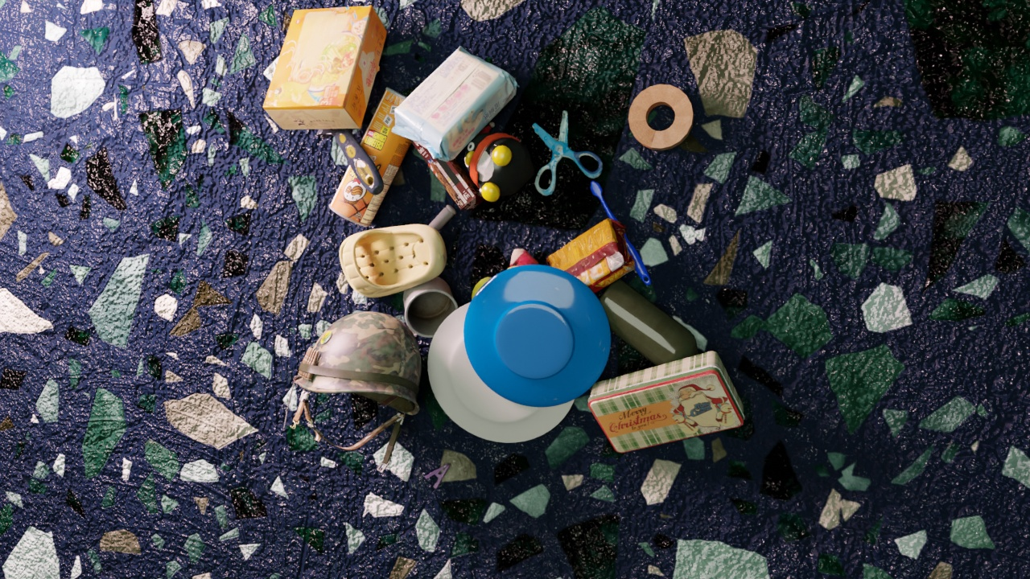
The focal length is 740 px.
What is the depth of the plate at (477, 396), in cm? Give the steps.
Edge pixels: (440, 325), (554, 428)
Real span across the line of sight ~ 24.0 cm
Span in the image = sqrt((554 - 440)**2 + (428 - 325)**2) = 154 px
Distance from the camera = focal length * real span / span in the image = 740 * 24.0 / 154 = 115.3 cm
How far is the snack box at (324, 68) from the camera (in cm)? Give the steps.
Edge pixels: (371, 7), (282, 128)
Real span across the line of sight ~ 24.2 cm
Span in the image = sqrt((371 - 282)**2 + (128 - 7)**2) = 150 px
Distance from the camera = focal length * real span / span in the image = 740 * 24.2 / 150 = 119.4 cm
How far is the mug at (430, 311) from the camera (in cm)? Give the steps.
Edge pixels: (404, 322), (453, 297)
Real span across the line of sight ~ 8.9 cm
Span in the image = sqrt((453 - 404)**2 + (322 - 297)**2) = 55 px
Distance from the camera = focal length * real span / span in the image = 740 * 8.9 / 55 = 119.7 cm
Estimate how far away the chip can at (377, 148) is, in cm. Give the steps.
Edge pixels: (404, 96), (345, 219)
Real span across the line of sight ~ 22.3 cm
Span in the image = sqrt((404 - 345)**2 + (219 - 96)**2) = 136 px
Distance from the camera = focal length * real span / span in the image = 740 * 22.3 / 136 = 121.3 cm
